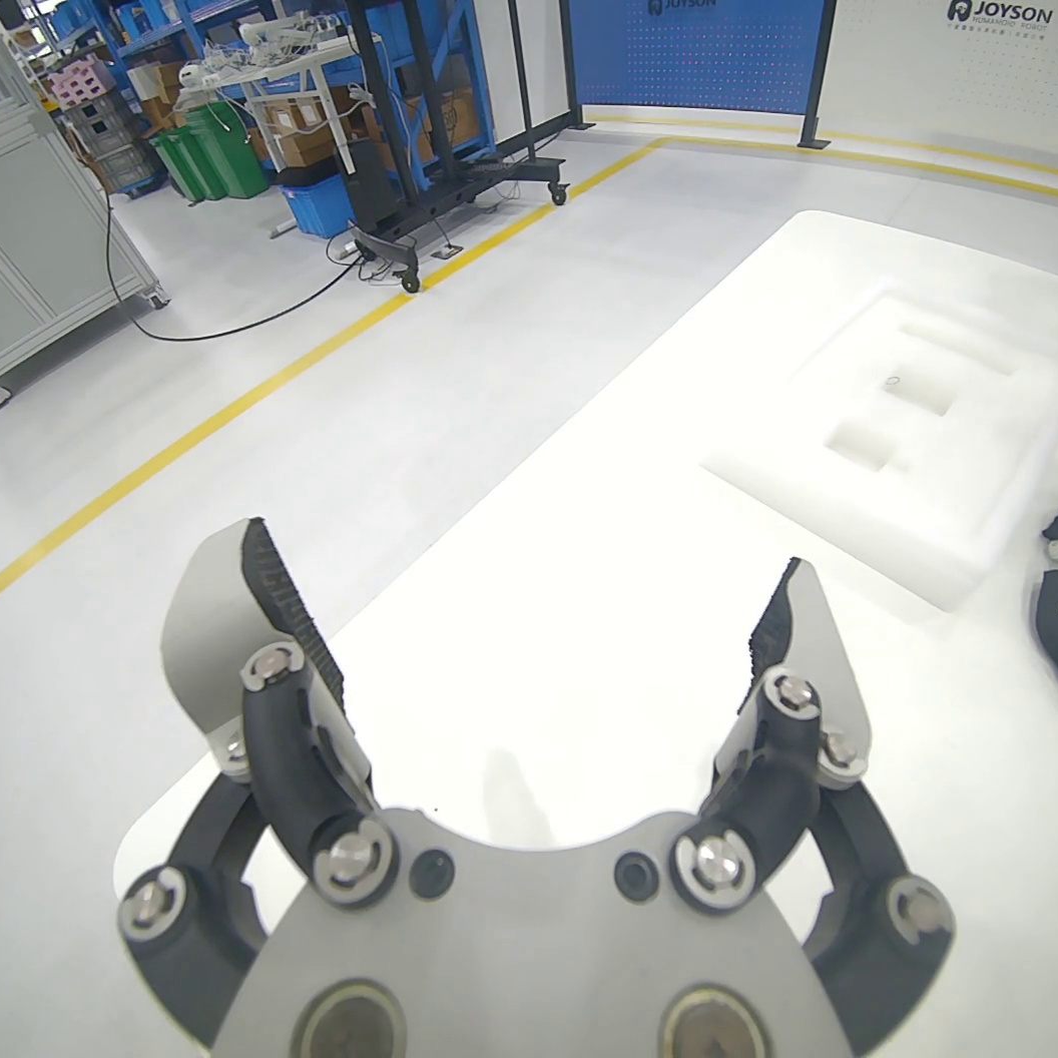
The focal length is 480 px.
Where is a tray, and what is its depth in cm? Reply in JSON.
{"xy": [937, 532], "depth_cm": 29.3}
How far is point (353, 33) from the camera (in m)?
1.66
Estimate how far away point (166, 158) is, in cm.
336.8
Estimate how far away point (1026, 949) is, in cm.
19.9
